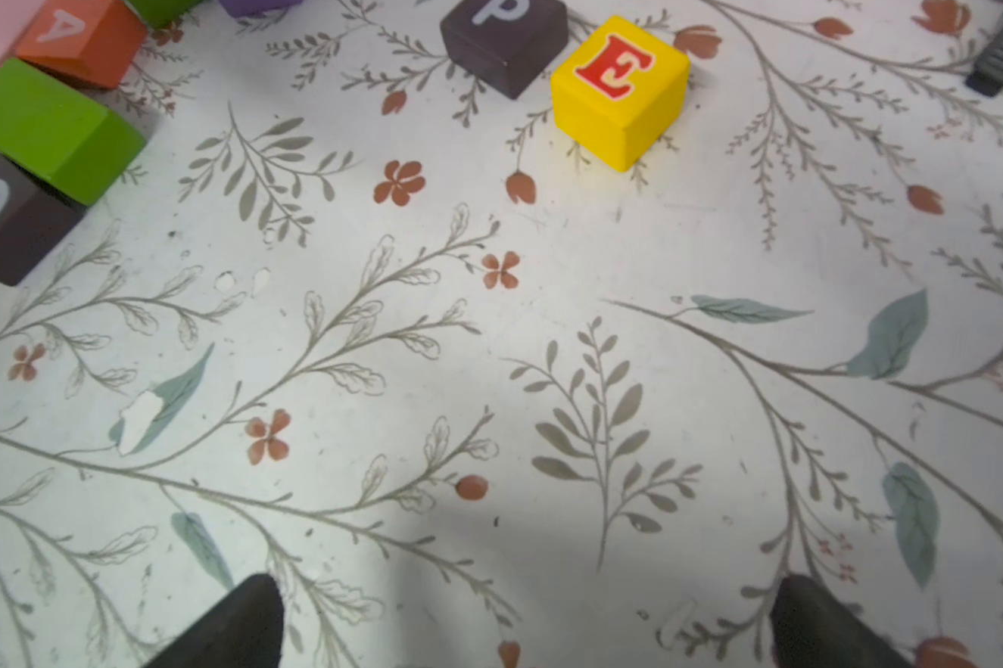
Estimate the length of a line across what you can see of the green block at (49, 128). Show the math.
Physical span ≈ 2.9 cm
Opposite edges: (24, 167), (75, 90)
Span in pixels = √((75 − 24)² + (167 − 90)²) = 92 px
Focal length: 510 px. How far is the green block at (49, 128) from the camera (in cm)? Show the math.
Depth = focal length × physical span / span in pixels = 510 × 2.9 / 92 = 16.1 cm
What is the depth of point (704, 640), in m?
0.110
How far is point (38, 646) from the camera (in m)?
0.127
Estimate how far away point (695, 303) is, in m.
0.137
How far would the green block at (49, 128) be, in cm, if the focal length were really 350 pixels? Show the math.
Depth = focal length × physical span / span in pixels = 350 × 2.9 / 92 = 11.0 cm
